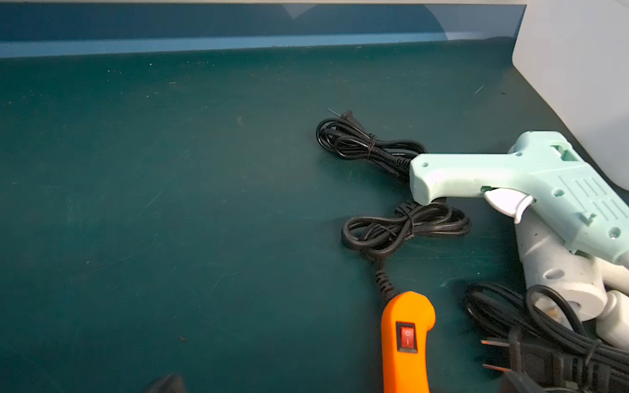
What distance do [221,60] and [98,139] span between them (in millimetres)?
137

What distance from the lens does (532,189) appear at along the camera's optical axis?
186 mm

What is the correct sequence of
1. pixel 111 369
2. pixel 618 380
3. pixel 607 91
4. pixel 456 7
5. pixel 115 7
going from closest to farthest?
pixel 618 380
pixel 111 369
pixel 607 91
pixel 115 7
pixel 456 7

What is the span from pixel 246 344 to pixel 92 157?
17.7 centimetres

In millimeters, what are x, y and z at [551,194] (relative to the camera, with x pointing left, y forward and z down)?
(-141, 178, -1)

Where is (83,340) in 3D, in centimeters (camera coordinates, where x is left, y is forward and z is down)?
(11.2, 17.3, 6.6)

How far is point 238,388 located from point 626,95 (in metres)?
0.34

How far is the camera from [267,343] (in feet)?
0.56

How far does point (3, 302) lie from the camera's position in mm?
185

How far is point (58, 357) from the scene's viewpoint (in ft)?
0.55

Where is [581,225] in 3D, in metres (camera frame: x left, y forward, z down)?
(-0.146, 0.162, 0.015)

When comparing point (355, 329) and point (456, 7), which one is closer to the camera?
point (355, 329)

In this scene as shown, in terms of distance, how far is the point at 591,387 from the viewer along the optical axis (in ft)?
0.43

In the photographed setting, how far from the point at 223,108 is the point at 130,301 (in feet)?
0.54

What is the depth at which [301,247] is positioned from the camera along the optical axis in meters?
0.21

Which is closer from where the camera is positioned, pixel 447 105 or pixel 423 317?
pixel 423 317

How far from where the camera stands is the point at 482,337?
0.17m

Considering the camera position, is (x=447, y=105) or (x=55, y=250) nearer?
(x=55, y=250)

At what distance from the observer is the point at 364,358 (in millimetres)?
167

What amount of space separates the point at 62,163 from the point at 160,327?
14.7 cm

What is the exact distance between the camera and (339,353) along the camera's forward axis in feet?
0.55

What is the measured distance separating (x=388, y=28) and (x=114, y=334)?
38.6cm

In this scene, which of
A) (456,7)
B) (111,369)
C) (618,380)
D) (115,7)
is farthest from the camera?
(456,7)
